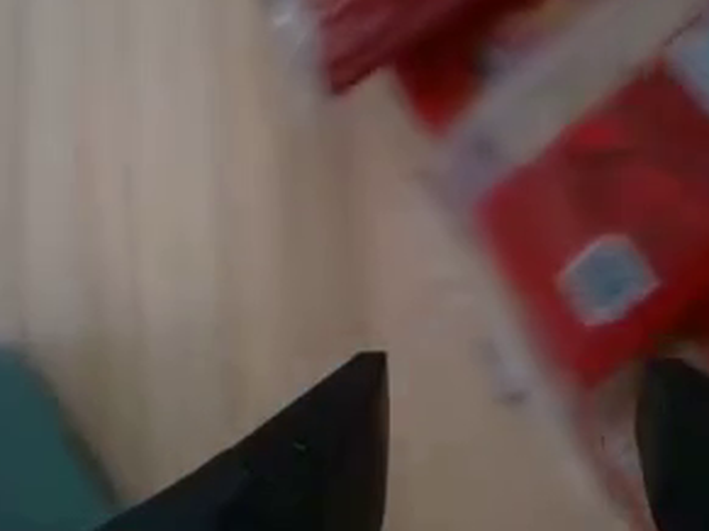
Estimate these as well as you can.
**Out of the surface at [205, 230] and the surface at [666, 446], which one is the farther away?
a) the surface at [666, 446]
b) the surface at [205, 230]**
b) the surface at [205, 230]

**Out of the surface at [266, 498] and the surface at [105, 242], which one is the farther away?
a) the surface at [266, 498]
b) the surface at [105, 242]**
b) the surface at [105, 242]

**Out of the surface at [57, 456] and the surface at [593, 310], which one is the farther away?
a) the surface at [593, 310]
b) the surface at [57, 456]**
b) the surface at [57, 456]

